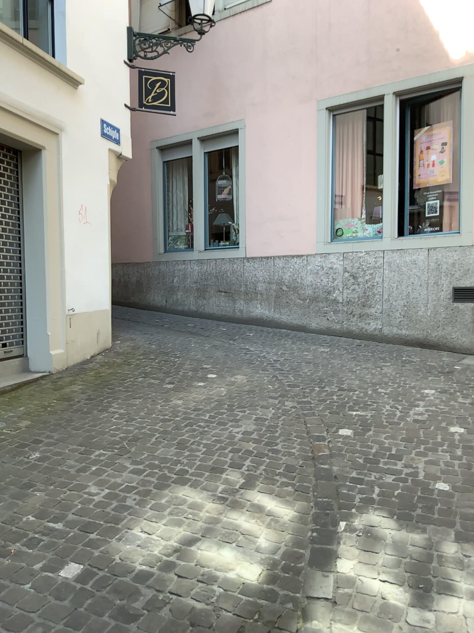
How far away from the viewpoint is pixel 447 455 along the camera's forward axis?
10.8 ft

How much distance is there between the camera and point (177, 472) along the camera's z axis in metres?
3.11

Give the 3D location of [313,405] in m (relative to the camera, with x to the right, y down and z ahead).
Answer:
(0.62, 0.75, 4.30)

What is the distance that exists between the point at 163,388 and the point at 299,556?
2654mm

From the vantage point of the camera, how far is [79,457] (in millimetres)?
3295

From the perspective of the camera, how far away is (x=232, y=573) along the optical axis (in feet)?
7.16

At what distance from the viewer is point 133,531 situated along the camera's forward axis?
8.11 feet

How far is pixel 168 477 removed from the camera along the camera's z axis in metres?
3.04

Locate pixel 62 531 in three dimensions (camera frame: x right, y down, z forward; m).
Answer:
(-0.83, 1.02, 2.47)

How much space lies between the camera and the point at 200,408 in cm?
424

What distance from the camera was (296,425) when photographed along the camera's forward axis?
12.7 feet

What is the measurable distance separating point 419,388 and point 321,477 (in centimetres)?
199

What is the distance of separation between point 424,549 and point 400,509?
34 centimetres

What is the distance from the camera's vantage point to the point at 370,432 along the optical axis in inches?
146

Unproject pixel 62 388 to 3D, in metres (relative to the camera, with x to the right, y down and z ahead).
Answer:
(-1.60, 0.67, 4.75)

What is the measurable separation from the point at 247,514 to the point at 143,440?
1184 millimetres

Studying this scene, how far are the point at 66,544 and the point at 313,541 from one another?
112 cm
